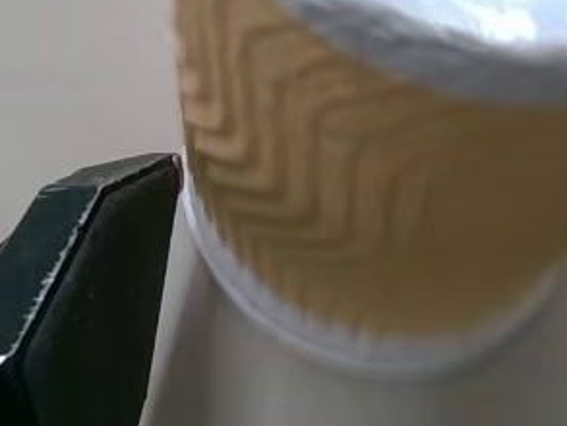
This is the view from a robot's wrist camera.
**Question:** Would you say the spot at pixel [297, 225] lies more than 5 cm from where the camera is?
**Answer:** Yes

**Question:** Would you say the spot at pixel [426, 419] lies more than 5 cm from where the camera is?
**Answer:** Yes

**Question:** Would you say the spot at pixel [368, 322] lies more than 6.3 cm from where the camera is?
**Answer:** Yes

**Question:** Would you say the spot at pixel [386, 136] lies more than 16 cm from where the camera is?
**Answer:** No

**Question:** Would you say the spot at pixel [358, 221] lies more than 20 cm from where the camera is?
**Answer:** No

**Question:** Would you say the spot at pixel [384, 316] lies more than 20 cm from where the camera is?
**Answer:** No

